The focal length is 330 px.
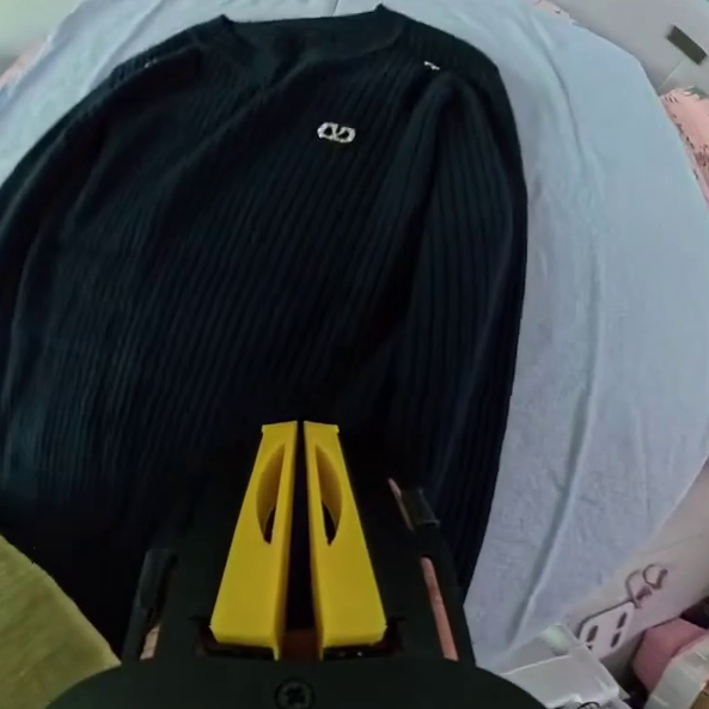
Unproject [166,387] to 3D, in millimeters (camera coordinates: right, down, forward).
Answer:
(-139, 19, 222)

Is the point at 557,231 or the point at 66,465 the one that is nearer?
the point at 66,465

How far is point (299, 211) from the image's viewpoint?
0.844ft

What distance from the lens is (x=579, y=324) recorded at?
0.274m

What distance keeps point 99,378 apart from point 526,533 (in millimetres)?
381

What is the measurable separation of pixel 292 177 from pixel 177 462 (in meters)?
0.245

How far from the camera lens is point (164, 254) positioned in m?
0.242

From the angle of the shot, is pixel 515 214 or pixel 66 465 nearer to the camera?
pixel 66 465

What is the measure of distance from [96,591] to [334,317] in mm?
310

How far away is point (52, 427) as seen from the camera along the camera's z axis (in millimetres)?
205

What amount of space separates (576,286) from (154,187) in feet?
1.265

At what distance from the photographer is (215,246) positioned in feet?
0.807

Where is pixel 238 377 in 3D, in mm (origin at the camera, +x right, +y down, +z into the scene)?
(-82, 14, 228)

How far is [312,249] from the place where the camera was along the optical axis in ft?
0.826

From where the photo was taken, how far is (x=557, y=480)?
248mm

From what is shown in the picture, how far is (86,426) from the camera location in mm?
209

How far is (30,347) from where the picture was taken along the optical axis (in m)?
0.217

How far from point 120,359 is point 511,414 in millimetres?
315

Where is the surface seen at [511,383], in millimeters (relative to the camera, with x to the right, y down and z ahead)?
(127, 18, 257)

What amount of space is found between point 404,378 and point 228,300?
14.0 cm
